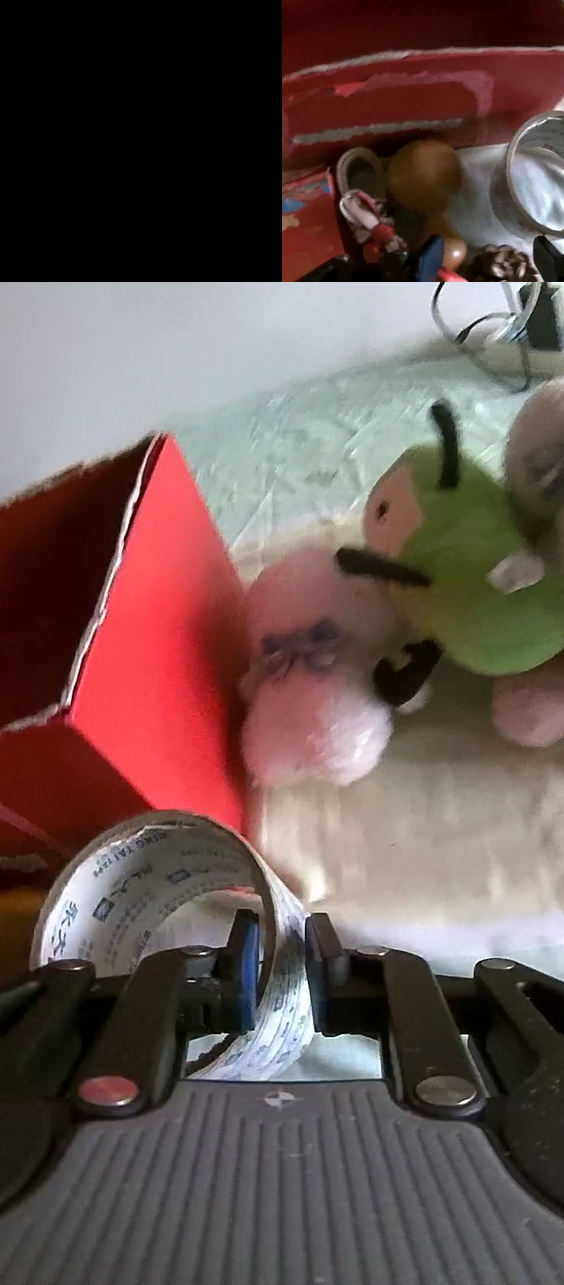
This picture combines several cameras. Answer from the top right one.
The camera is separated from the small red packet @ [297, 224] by 7.1 inches.
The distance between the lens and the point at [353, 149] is 7.8 inches.
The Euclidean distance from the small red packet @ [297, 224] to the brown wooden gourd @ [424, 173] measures 4.1 inches.
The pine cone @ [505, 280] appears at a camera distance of 6.4 inches.
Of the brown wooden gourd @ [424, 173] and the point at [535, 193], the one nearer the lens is the brown wooden gourd @ [424, 173].
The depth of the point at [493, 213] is 8.2 inches.
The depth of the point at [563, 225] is 8.1 inches.
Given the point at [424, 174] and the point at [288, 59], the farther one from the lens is the point at [288, 59].
